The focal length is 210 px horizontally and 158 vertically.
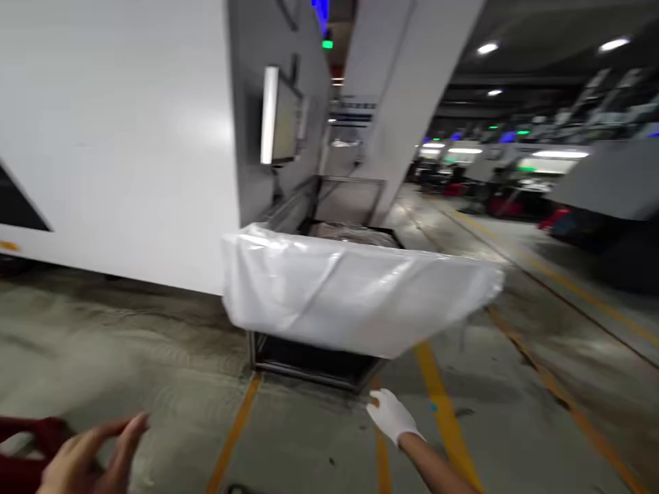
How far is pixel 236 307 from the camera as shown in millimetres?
753

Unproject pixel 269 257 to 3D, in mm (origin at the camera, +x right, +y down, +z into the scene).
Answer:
(-176, 41, 600)

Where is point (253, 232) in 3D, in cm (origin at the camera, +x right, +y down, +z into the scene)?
(-22.0, -5.6, 58.3)

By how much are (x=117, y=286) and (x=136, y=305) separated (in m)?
0.378

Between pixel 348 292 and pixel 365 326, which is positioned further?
pixel 365 326

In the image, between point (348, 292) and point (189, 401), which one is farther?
point (189, 401)

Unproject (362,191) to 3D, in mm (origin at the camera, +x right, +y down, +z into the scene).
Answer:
(275, -662, 2032)

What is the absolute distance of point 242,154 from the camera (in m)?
0.553

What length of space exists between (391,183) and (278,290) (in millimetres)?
1731

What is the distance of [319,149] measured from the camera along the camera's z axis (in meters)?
1.893

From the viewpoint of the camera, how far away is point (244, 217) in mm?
674

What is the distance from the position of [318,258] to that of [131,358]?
1452 millimetres

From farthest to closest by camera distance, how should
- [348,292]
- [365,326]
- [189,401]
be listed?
[189,401] → [365,326] → [348,292]

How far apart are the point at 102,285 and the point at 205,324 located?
114.9cm

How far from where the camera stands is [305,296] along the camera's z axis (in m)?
0.672

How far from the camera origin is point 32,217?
2.435ft

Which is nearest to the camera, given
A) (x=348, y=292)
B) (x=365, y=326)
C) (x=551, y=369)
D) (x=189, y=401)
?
(x=348, y=292)

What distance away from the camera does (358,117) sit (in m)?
1.691

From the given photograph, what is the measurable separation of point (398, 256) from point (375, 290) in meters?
0.149

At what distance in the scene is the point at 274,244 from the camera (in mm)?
579

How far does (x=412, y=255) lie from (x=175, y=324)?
164.9 centimetres

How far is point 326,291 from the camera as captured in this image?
663 millimetres
